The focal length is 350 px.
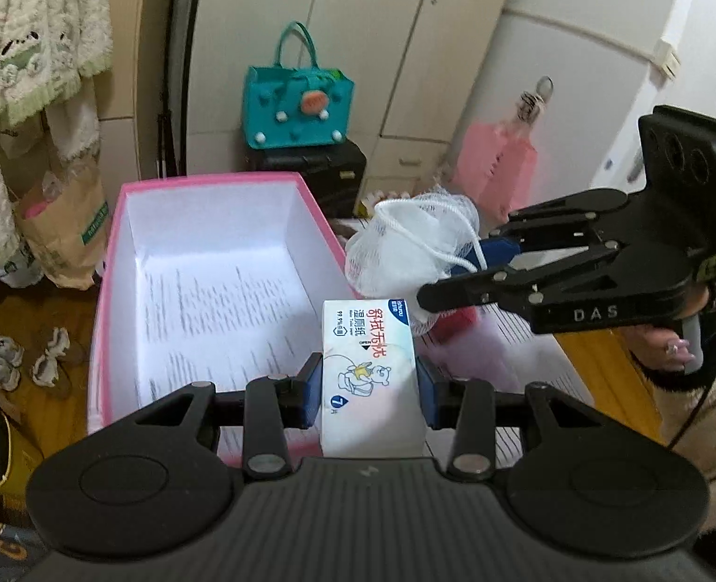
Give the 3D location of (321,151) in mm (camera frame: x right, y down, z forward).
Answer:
(-107, -407, 962)

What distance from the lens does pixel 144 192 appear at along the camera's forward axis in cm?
31.0

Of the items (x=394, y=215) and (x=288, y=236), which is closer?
(x=394, y=215)

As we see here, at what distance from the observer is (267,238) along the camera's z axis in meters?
0.424

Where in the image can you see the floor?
[54,329]

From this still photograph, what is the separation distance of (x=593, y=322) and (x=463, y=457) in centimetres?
10.0

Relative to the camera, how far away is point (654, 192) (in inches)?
5.87

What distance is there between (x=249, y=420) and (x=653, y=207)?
225 mm

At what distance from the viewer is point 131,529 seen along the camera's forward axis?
35mm

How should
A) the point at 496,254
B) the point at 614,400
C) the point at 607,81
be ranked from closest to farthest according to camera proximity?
1. the point at 496,254
2. the point at 607,81
3. the point at 614,400

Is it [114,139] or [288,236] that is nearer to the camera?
[288,236]

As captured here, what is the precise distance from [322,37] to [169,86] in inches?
22.58

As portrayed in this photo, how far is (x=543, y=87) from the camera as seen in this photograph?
884 millimetres

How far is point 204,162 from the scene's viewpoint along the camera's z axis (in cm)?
100.5

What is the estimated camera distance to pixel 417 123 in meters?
1.219

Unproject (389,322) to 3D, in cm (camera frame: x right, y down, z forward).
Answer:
(1.5, 1.5, 16.8)

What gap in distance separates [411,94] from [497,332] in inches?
39.82

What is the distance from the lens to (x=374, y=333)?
0.164 m
